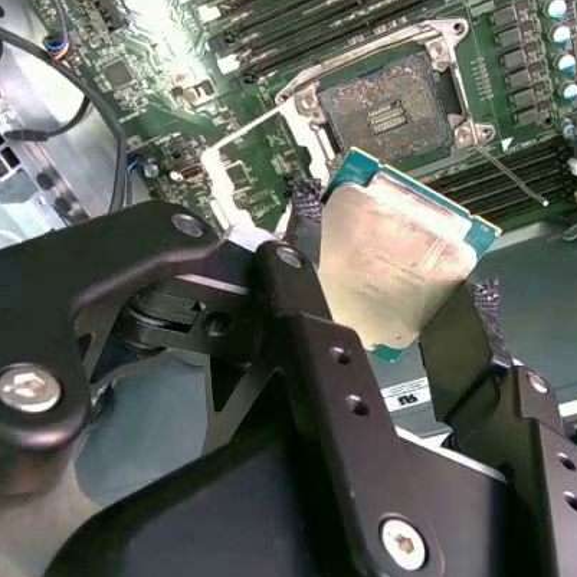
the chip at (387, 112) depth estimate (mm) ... 300
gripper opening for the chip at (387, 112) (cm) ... 6
